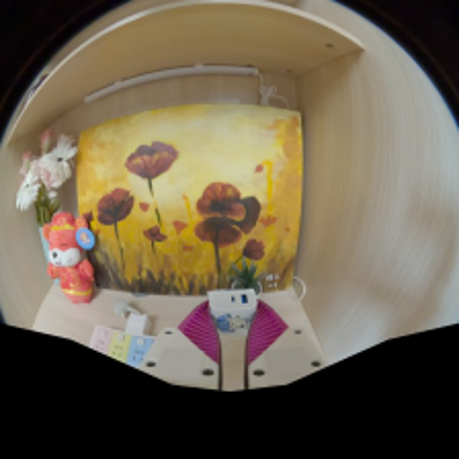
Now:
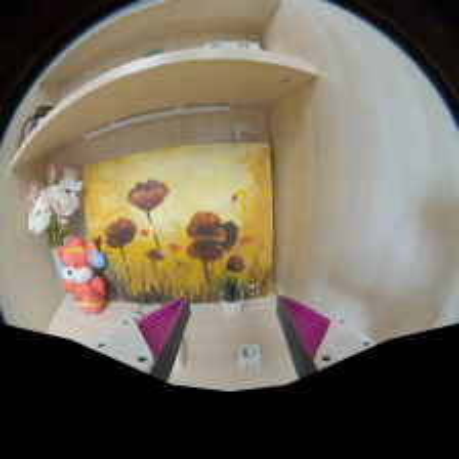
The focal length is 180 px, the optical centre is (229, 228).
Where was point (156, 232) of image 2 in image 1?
[158, 206]
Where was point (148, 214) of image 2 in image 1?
[150, 183]
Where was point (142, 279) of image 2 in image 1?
[138, 264]
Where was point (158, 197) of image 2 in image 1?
[164, 163]
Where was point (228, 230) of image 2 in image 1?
[249, 207]
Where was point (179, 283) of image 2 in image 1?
[183, 271]
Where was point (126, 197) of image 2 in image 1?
[124, 163]
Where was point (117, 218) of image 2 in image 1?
[112, 188]
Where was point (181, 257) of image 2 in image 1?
[187, 238]
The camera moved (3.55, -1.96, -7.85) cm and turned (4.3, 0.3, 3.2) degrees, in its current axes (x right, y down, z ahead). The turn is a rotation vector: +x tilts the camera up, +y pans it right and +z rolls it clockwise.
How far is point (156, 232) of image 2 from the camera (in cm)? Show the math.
Same point in image 1: (158, 206)
Lens distortion: too large to triangulate
Estimated depth ≈ 39.8 cm
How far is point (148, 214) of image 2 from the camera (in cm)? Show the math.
Same point in image 1: (150, 183)
Lens distortion: too large to triangulate
Estimated depth ≈ 38.8 cm
